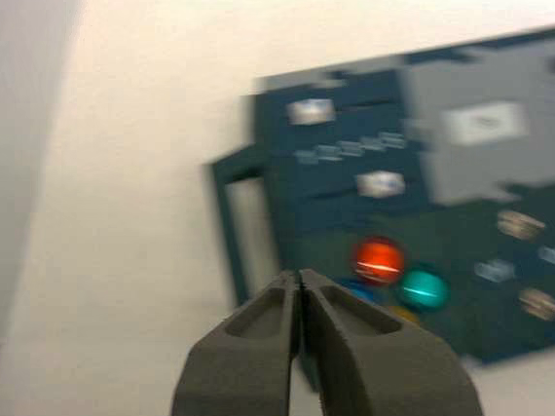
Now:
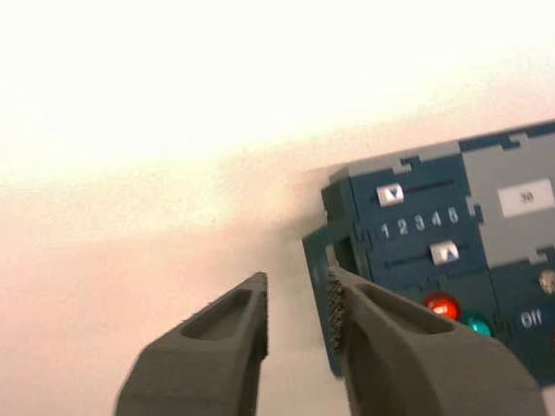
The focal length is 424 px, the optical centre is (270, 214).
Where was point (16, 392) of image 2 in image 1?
[103, 186]
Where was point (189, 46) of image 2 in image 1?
out of view
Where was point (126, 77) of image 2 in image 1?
out of view
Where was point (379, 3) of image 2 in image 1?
out of view
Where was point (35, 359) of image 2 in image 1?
[137, 160]
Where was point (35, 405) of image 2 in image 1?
[117, 209]
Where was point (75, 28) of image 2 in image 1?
out of view
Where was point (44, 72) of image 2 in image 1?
out of view
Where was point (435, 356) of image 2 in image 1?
on the gripper
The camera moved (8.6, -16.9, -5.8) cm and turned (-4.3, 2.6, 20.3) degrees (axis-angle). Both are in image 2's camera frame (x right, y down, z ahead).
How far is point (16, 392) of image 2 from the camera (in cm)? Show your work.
Same point in image 1: (103, 186)
Lens distortion: small
Without the rotation = (103, 186) rotated by (4.3, -2.6, -20.3) degrees = (75, 218)
Disparity in y = 218 − 392 = -174 px
Pixels from centre = 218 − 214 = 4 px
Depth = (focal length × move down − pixels from centre × move ahead) / disparity = (424 × (-16.9) − 4 × (-5.8)) / (-174) = (-7165.6 − (-23.2)) / (-174) = -7142.4 / (-174) = 41.0 cm
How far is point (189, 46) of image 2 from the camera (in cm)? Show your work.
Same point in image 1: out of view, so can't triangulate
Depth ≈ 43.4 cm
